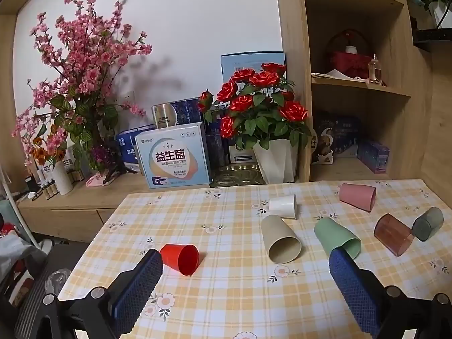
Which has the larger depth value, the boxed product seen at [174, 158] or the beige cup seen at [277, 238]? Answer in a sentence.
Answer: Looking at the boxed product seen at [174, 158] and the beige cup seen at [277, 238], the one further back is the boxed product.
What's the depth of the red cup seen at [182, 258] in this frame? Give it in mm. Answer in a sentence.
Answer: The z-distance from the camera to the red cup seen at [182, 258] is 399 mm.
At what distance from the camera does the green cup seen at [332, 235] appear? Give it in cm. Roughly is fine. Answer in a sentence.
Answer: The depth of the green cup seen at [332, 235] is 38 cm.
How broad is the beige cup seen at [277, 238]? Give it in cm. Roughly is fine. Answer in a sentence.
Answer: The physical width of the beige cup seen at [277, 238] comes out to 6 cm.
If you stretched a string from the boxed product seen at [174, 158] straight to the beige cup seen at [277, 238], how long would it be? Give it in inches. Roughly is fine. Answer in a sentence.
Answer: The estimated distance from the beige cup seen at [277, 238] to the boxed product seen at [174, 158] is 21 in.
